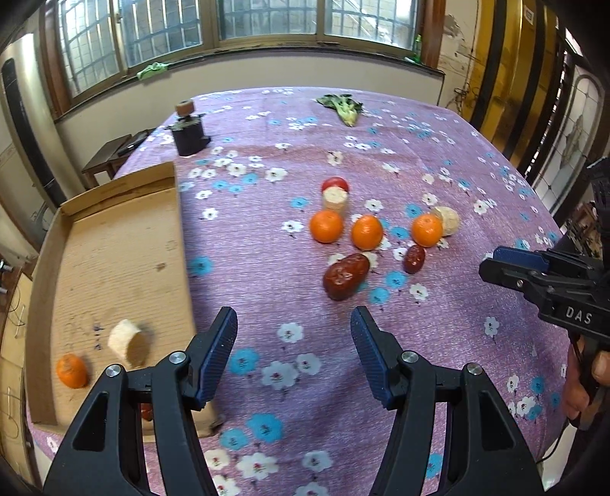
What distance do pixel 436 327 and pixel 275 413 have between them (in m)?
0.155

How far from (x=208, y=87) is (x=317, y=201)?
4.195ft

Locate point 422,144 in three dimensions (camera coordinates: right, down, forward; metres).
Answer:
(0.260, -0.213, 0.389)

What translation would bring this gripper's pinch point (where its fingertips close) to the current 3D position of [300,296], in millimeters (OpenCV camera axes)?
(6, 5, 69)

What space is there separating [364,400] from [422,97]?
1604 millimetres

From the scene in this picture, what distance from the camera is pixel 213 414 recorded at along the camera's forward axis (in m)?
0.113

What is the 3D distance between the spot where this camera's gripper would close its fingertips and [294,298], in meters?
0.068

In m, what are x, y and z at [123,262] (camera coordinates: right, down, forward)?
(-0.185, 0.013, 0.208)

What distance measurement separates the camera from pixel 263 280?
8.23 inches

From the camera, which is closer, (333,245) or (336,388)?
(336,388)

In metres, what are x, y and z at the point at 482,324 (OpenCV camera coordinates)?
(0.190, 0.075, 0.172)

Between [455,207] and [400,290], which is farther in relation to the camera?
[455,207]

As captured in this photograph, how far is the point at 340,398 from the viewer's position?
0.146 meters

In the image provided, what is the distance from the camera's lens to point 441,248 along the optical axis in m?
0.230

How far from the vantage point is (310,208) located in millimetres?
266

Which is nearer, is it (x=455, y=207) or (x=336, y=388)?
(x=336, y=388)

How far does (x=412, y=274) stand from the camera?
0.211 m

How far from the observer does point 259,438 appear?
0.416 feet

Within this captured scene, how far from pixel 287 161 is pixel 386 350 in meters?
0.301

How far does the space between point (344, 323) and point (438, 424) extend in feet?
0.412

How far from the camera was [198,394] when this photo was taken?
6.2 centimetres

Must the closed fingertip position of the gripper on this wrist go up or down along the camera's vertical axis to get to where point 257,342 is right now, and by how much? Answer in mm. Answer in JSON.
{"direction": "down", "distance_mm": 38}

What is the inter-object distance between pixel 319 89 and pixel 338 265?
63.6 centimetres

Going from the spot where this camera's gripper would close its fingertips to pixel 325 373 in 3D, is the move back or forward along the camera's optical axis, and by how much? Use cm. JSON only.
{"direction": "forward", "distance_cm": 2.8}

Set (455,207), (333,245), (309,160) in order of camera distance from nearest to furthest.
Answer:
(333,245), (455,207), (309,160)

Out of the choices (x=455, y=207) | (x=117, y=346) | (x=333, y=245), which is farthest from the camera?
(x=455, y=207)

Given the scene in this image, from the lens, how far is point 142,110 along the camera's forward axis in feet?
3.522
